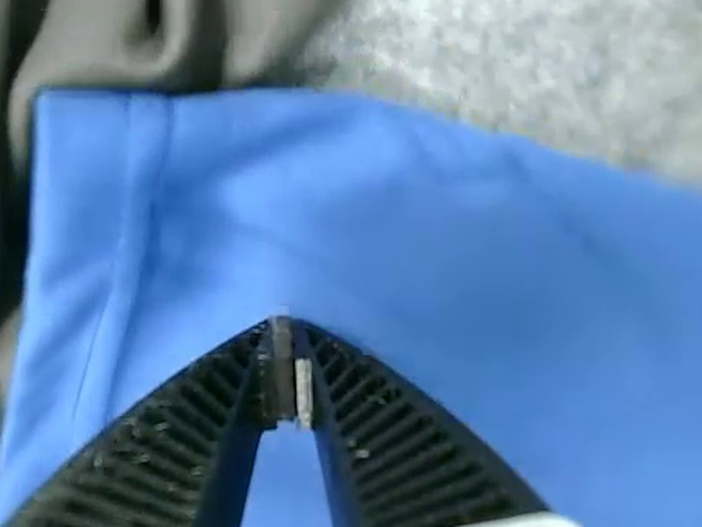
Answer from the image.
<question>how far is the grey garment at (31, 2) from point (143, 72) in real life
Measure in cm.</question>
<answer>1.8 cm.</answer>
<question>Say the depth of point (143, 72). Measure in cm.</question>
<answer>10.6 cm.</answer>
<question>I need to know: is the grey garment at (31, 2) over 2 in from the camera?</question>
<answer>Yes.</answer>
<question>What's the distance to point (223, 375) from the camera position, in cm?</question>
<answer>11.2 cm.</answer>
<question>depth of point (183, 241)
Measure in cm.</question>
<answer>12.1 cm.</answer>
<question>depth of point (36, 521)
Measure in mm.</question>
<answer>80 mm.</answer>
